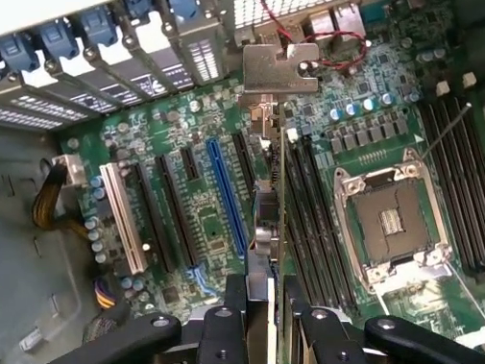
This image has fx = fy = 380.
**Depth reading at the green motherboard @ <215, 238> in cm?**
29.6 cm

**Depth reading at the spot at <325, 42> in cm?**
27.8 cm

**Depth reading at the spot at <471, 278> in cm?**
29.6 cm

**Depth reading at the spot at <409, 22> in cm?**
29.1 cm

**Depth reading at the spot at <155, 134> in cm?**
29.5 cm

**Depth reading at the spot at <395, 280> in cm?**
28.7 cm

**Along the viewing direction, how far away is the spot at <219, 292> in cm?**
29.6 cm

